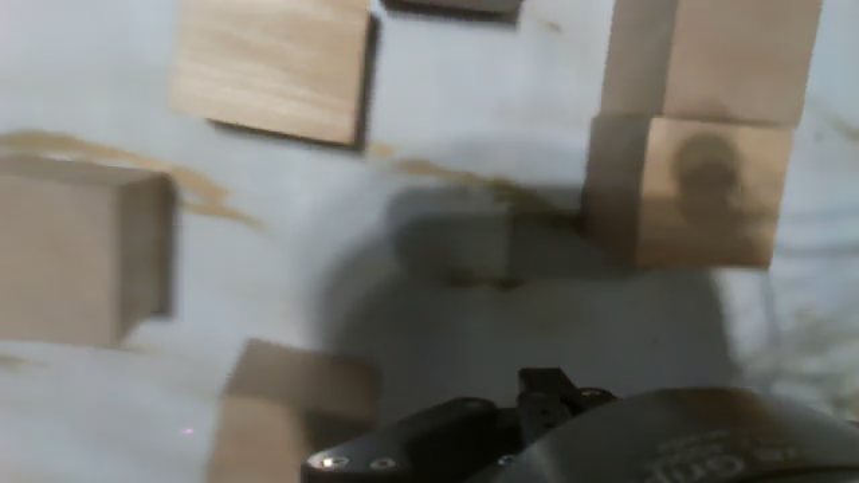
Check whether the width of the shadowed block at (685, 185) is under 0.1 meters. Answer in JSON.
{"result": true}

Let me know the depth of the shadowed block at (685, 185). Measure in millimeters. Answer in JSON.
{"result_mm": 232}

